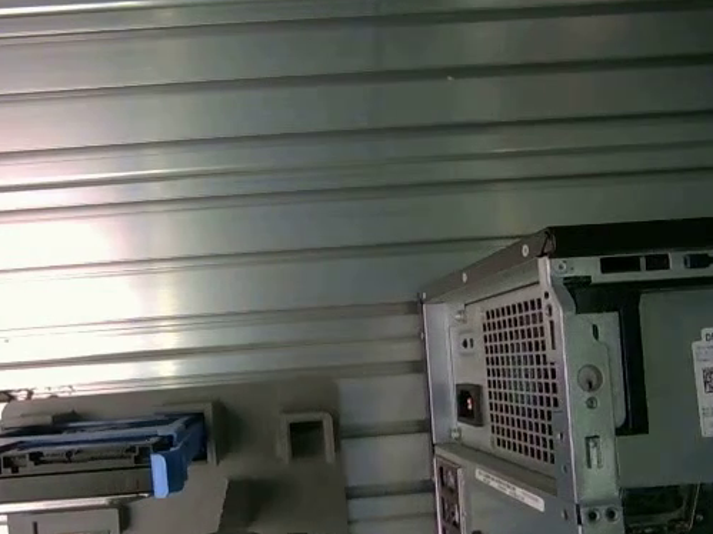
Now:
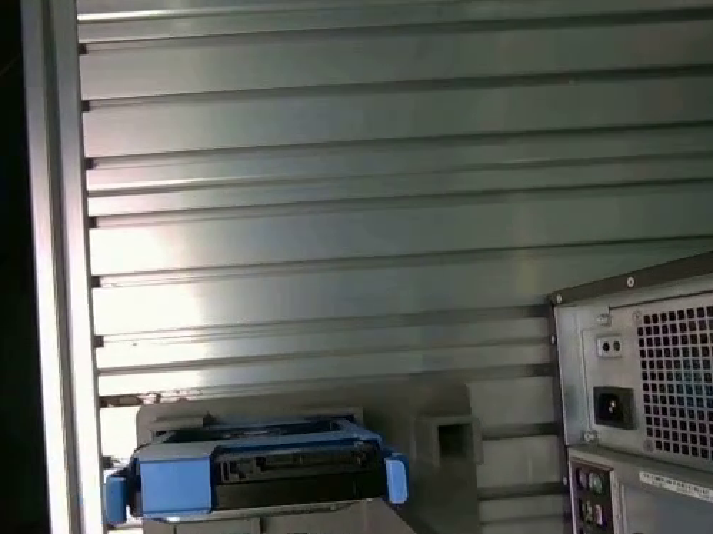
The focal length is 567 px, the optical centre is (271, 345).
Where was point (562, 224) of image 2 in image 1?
[437, 221]
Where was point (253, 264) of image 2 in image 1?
[128, 261]
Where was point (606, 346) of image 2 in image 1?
[465, 343]
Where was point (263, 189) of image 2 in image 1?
[135, 186]
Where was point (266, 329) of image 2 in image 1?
[139, 326]
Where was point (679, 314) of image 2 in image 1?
[510, 310]
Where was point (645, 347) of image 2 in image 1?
[487, 343]
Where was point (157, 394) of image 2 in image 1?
[29, 391]
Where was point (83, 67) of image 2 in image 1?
out of view
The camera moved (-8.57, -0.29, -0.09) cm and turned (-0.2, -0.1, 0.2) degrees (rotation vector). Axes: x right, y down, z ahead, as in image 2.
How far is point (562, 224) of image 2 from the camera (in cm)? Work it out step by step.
Same point in image 1: (437, 221)
Lens distortion: small
Without the rotation = (437, 221) rotated by (0.2, 0.1, -0.2) degrees = (438, 218)
Disparity in x = 438 - 562 = -124 px
Pixels from centre = 438 - 271 = 167 px
Depth = (focal length * move right - pixels from centre * move ahead) / disparity = (567 * (-8.57) - 167 * (-0.09)) / (-124) = (-4859.19 - (-15.03)) / (-124) = -4844.16 / (-124) = 39.1 cm
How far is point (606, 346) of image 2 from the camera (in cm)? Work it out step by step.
Same point in image 1: (465, 343)
Lens distortion: small
Without the rotation = (465, 343) rotated by (0.2, 0.1, -0.2) degrees = (466, 340)
Disparity in x = 466 - 606 = -140 px
Pixels from centre = 466 - 271 = 195 px
Depth = (focal length * move right - pixels from centre * move ahead) / disparity = (567 * (-8.57) - 195 * (-0.09)) / (-140) = (-4859.19 - (-17.55)) / (-140) = -4841.64 / (-140) = 34.6 cm
